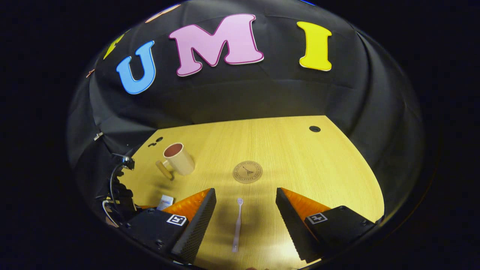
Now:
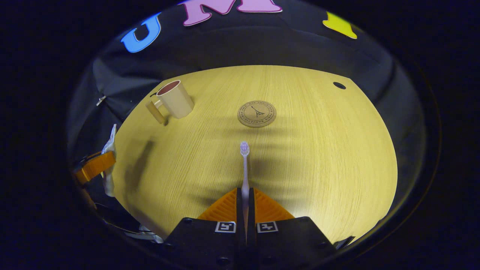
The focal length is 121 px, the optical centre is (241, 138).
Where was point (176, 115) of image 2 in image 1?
[181, 172]
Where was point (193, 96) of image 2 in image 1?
[193, 155]
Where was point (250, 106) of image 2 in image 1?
[241, 166]
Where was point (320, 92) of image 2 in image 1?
[297, 142]
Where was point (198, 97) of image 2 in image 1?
[197, 156]
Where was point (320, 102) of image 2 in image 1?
[297, 153]
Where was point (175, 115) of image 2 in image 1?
[180, 172]
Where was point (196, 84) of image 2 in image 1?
[192, 141]
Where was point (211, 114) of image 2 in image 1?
[211, 173]
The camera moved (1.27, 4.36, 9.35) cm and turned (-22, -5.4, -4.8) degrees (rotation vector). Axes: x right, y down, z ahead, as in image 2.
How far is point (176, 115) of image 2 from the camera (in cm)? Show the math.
Match in image 1: (181, 172)
Lens distortion: too large to triangulate
Estimated depth ~ 29.3 cm
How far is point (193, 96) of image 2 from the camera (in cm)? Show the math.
Match in image 1: (193, 155)
Lens distortion: too large to triangulate
Estimated depth ~ 35.7 cm
